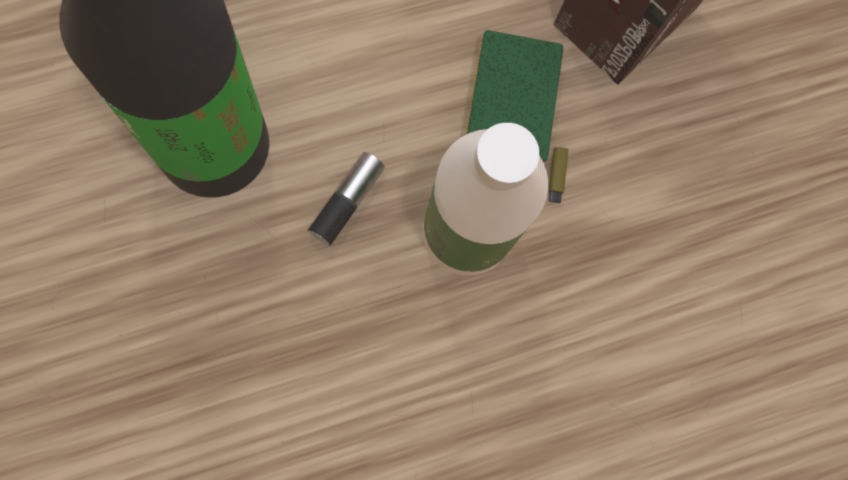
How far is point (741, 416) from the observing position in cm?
56.5

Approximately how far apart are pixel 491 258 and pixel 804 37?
0.306m

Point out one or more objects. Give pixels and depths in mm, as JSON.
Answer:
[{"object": "plug", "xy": [558, 174], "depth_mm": 584}, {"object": "battery", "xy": [346, 198], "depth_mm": 560}]

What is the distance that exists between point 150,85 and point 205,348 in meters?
0.216

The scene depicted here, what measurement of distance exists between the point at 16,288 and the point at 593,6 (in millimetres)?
417

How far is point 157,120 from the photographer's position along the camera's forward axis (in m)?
0.426

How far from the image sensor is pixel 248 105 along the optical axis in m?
0.488

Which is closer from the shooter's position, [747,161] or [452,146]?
[452,146]

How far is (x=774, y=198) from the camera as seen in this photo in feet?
1.963

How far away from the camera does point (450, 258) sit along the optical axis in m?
0.535

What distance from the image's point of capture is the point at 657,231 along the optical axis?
0.588 m

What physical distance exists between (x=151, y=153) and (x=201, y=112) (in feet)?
0.262

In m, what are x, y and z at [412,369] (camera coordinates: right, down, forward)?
(-0.008, 0.085, 0.557)

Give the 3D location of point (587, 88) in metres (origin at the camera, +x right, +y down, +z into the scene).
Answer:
(0.116, -0.108, 0.607)

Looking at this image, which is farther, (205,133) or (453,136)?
(453,136)

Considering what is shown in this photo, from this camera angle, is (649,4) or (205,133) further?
(649,4)

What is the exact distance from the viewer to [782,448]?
22.12 inches

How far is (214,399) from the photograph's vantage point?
545 millimetres
